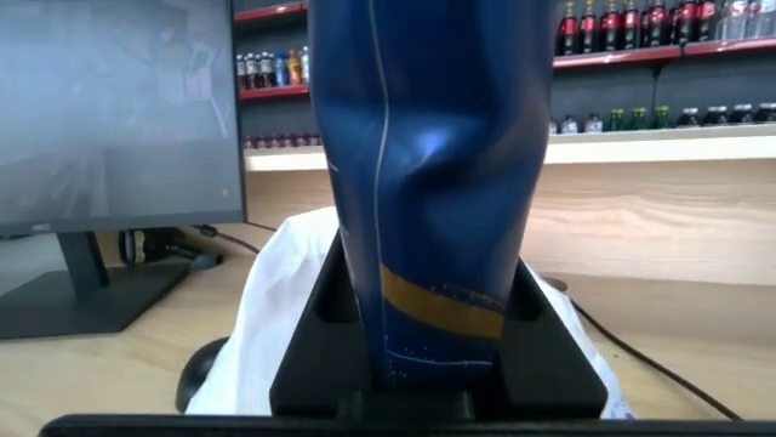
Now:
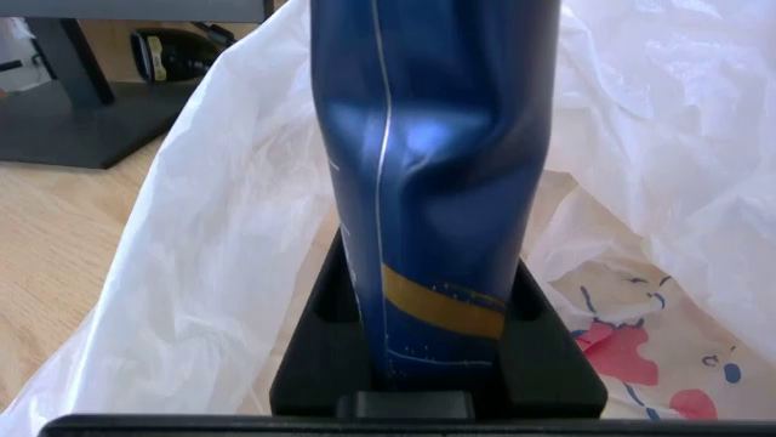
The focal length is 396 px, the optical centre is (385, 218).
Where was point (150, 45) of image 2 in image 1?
[136, 237]
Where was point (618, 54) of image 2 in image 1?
hidden
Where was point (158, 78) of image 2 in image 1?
[137, 261]
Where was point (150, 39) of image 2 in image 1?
[136, 233]
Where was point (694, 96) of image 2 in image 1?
hidden
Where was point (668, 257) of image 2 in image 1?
hidden
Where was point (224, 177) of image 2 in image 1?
[258, 305]
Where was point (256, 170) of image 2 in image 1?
[268, 301]
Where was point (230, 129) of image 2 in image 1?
[260, 282]
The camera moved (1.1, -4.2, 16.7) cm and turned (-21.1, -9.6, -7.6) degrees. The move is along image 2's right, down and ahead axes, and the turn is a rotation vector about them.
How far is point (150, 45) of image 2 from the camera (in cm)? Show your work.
In image 1: (136, 237)
Lens distortion: small
With the camera's turn undone = (136, 237) rotated by (21.1, 9.6, 7.6) degrees = (218, 63)
Disparity in x = 218 - 150 = 68 px
Pixels from centre = 218 - 385 = -167 px
Depth = (focal length × move right - pixels from centre × move ahead) / disparity = (396 × 1.1 - (-167) × 16.7) / 68 = (435.6 - (-2788.9)) / 68 = 3224.5 / 68 = 47.4 cm
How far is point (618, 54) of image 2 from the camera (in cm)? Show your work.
In image 1: hidden, so can't triangulate
Estimated depth ≈ 14.0 cm
